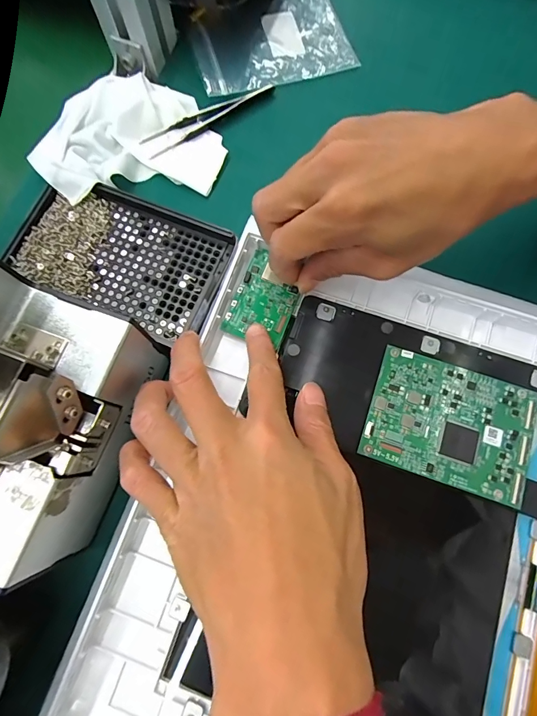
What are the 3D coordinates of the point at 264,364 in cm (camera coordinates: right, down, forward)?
(-0.2, 0.4, 21.1)

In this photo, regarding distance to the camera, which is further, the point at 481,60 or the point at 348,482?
the point at 481,60

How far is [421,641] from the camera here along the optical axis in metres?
0.429

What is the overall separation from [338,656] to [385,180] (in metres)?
0.188

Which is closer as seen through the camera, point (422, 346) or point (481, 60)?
point (422, 346)

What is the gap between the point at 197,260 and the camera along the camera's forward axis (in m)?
0.263

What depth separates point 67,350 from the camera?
17.8cm

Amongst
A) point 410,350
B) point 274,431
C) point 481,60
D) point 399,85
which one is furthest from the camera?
point 399,85

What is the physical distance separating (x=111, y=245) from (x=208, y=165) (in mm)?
99

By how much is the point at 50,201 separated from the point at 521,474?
1.147 ft

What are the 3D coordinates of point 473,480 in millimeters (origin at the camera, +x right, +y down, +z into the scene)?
(117, 70, 219)

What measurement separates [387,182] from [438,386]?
0.407ft

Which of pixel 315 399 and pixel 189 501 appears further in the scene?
pixel 315 399

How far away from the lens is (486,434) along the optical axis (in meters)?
0.225

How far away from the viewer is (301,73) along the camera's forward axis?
1.046 feet

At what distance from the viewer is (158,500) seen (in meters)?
0.178

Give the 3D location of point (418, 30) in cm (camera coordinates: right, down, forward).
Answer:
(16.8, -36.8, 43.0)

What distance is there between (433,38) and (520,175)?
15.27 inches

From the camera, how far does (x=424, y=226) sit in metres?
0.182

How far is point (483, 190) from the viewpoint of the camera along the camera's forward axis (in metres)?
0.177

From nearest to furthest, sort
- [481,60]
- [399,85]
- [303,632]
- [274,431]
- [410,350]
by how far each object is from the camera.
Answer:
[303,632]
[274,431]
[410,350]
[481,60]
[399,85]

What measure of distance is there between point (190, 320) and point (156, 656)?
192 millimetres

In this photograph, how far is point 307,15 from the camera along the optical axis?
333 mm
